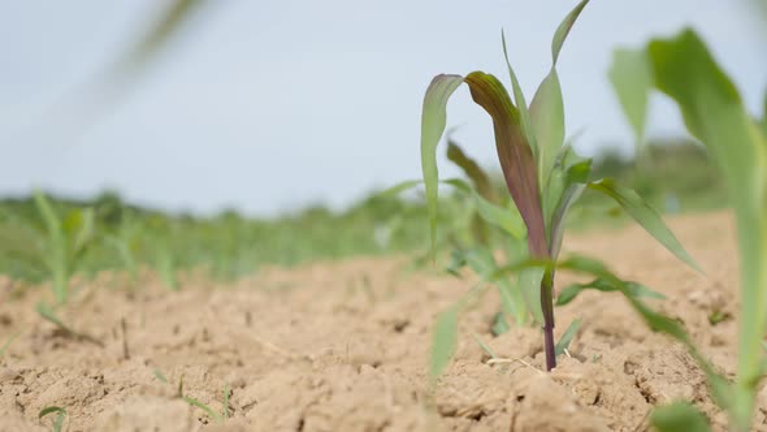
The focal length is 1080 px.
**Question:** What's the distance from my viewpoint to the drooping leaf at (512, 155)?
[A] 117 cm
[B] 63 cm
**Answer:** B

**Question:** Please verify whether the lens is less than 100 cm from the plant stalk at (549, 318).
[A] Yes
[B] No
**Answer:** A

**Question:** How far off is point (546, 109) from whoever took this picture?
[A] 15 cm
[B] 66 cm
[C] 25 cm
[D] 40 cm
**Answer:** B

**Question:** Point (761, 186) nearer to the lens than point (549, 176)?
[A] Yes
[B] No
**Answer:** A

